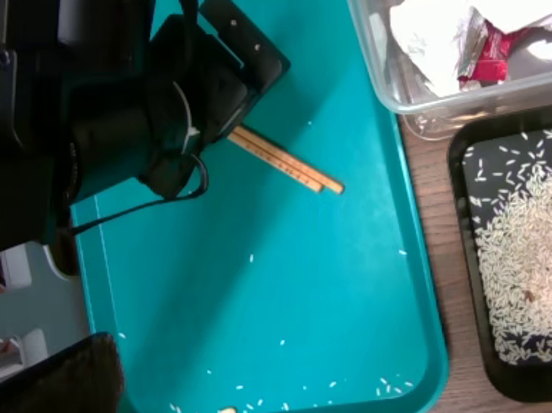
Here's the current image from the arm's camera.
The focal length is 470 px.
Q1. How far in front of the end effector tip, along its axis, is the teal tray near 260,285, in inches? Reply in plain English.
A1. Projected onto the approach axis, the distance from the fingertips to the teal tray near 260,285 comes to 9.7 in.

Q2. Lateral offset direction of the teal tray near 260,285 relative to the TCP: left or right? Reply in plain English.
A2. With the gripper as reference, the teal tray near 260,285 sits to the left.

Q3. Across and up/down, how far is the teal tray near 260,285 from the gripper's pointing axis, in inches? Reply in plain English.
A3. The sideways and vertical offset from the gripper's axis to the teal tray near 260,285 is 2.7 in to the left and 6.3 in down.

